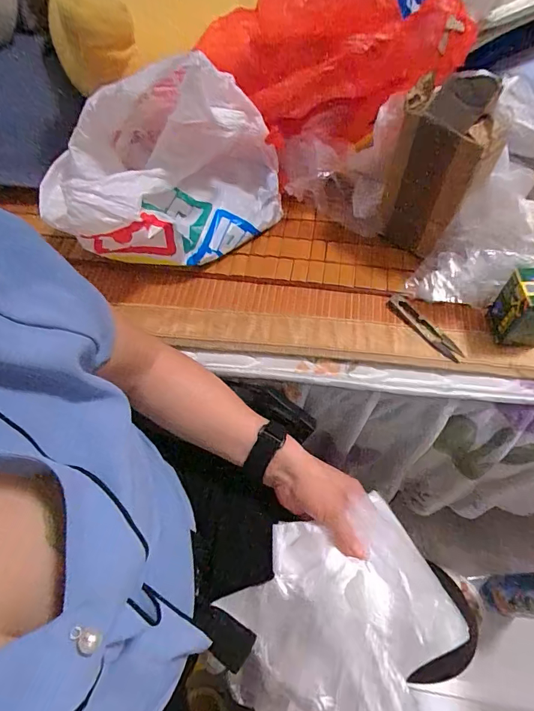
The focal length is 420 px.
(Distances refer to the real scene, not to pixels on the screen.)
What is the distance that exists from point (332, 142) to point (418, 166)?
0.114m

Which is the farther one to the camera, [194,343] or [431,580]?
[194,343]

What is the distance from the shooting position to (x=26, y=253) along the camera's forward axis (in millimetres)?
228

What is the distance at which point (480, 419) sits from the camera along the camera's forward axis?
0.450m

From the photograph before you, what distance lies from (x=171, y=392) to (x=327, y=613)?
0.827 feet

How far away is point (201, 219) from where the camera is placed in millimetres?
492

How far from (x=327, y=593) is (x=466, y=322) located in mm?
313

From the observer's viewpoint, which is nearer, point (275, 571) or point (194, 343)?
point (275, 571)

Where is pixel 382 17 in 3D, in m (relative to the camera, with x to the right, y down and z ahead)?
(0.118, -0.346, 0.427)

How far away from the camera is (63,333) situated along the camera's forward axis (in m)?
0.223

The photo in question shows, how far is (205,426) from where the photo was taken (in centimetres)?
41.8

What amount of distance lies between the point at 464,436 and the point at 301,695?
305 millimetres

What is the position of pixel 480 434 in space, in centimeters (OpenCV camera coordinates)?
(23.8, 8.8, 46.6)

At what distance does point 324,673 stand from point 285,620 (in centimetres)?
5.3

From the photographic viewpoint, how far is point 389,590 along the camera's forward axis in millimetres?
386

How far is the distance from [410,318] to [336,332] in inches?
3.34

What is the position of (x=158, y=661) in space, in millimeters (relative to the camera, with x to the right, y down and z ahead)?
(-77, 217, 296)

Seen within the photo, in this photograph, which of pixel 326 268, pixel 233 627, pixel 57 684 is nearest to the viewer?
pixel 57 684

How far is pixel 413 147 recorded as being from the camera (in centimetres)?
44.5

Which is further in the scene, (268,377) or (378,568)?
(268,377)

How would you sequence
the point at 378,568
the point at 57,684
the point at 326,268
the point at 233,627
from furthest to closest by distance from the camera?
the point at 326,268
the point at 378,568
the point at 233,627
the point at 57,684

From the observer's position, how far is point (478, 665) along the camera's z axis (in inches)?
28.10

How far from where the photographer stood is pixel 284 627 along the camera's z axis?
39.5 cm
